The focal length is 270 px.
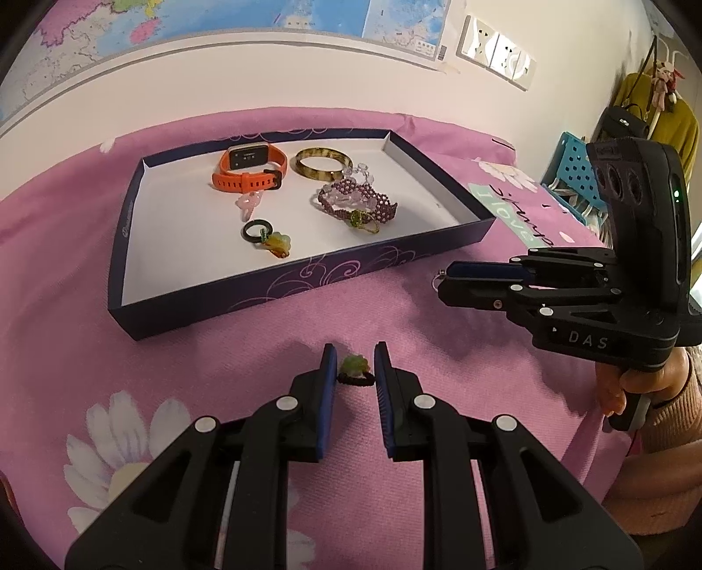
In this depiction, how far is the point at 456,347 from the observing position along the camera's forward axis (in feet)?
0.524

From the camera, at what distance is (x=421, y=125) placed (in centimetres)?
38.1

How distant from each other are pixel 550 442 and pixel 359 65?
45.5 cm

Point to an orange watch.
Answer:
(249, 169)

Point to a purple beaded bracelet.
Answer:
[358, 202]

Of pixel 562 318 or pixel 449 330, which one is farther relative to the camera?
pixel 449 330

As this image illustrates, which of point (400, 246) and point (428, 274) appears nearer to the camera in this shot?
point (400, 246)

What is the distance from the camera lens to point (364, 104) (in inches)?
13.20

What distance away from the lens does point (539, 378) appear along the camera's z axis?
0.502 ft

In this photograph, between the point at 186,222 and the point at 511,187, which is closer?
the point at 186,222

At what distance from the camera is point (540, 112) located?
47.7cm

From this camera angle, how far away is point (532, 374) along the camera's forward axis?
0.507 feet

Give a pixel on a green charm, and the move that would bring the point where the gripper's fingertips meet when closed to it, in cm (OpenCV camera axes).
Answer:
(263, 234), offset (-6.0, -6.7, 4.0)

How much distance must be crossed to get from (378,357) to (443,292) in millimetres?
71

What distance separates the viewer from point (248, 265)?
0.166m

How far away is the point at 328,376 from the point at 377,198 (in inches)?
6.65

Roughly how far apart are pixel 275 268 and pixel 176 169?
187mm

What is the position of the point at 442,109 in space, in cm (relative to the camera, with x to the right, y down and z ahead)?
(15.7, -31.0, 39.1)

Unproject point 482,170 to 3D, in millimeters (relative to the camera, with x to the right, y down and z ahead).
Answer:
(216, -189, 389)

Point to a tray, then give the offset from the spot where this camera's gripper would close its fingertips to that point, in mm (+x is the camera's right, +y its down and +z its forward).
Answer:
(281, 285), offset (-40, -33, 17)

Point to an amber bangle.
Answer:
[322, 163]

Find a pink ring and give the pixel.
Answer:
(249,203)

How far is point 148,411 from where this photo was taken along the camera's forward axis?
0.095 m
